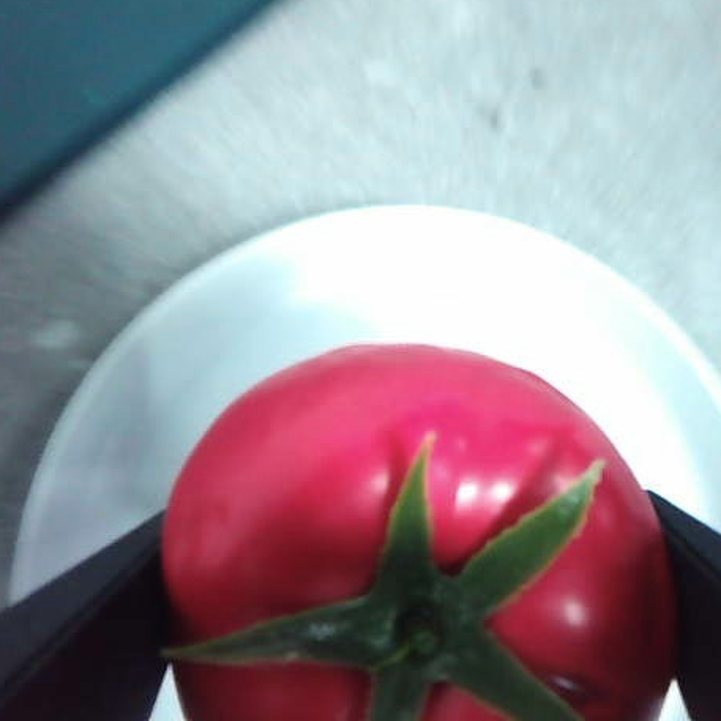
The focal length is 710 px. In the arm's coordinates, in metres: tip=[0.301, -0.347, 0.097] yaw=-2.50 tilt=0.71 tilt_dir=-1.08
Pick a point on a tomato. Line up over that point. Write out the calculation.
Tomato: at (418, 516)
Spot straight below the gripper: (426, 515)
Gap right in the image ≈ -0.005 m
Gap up in the image ≈ -0.003 m
Image right, in the arm's axes = (cos(yaw), sin(yaw)) = (cos(-2.50), sin(-2.50)) = (-0.801, -0.598)
Image up, in the arm's axes = (-sin(yaw), cos(yaw)) = (0.598, -0.801)
Move = gap right × image right + gap up × image up = -0.005 × (-0.801, -0.598) + (-0.003) × (0.598, -0.801) = (0.002, 0.005) m
New position = tip + move = (0.301, -0.347) + (0.002, 0.005) = (0.303, -0.342) m
Length of the move = √(0.002² + 0.005²) = 0.005 m
Lined up to begin with (within 0.02 m)? 0.005 < 0.02, so yes
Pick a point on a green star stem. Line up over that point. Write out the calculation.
Green star stem: at (418, 617)
Spot straight below the gripper: (426, 515)
Gap right in the image ≈ -0.005 m
Gap up in the image ≈ -0.016 m
Image right, in the arm's axes = (cos(yaw), sin(yaw)) = (cos(-2.50), sin(-2.50)) = (-0.801, -0.598)
Image up, in the arm's axes = (-sin(yaw), cos(yaw)) = (0.598, -0.801)
Move = gap right × image right + gap up × image up = -0.005 × (-0.801, -0.598) + (-0.016) × (0.598, -0.801) = (-0.006, 0.016) m
New position = tip + move = (0.301, -0.347) + (-0.006, 0.016) = (0.295, -0.331) m
Length of the move = √((-0.006)² + 0.016²) = 0.017 m
Lined up to begin with (within 0.02 m)? 0.017 < 0.02, so yes
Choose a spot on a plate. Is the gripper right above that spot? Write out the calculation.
Plate: at (218, 341)
Spot straight below the gripper: (426, 515)
Gap right in the image ≈ -0.049 m
Gap up in the image ≈ 0.054 m
Image right, in the arm's axes = (cos(yaw), sin(yaw)) = (cos(-2.50), sin(-2.50)) = (-0.801, -0.598)
Image up, in the arm's axes = (-sin(yaw), cos(yaw)) = (0.598, -0.801)
Move = gap right × image right + gap up × image up = -0.049 × (-0.801, -0.598) + 0.054 × (0.598, -0.801) = (0.072, -0.014) m
New position = tip + move = (0.301, -0.347) + (0.072, -0.014) = (0.373, -0.361) m
Length of the move = √(0.072² + (-0.014)²) = 0.073 m
Lined up (within 0.02 m)? 0.073 ≥ 0.02, so no
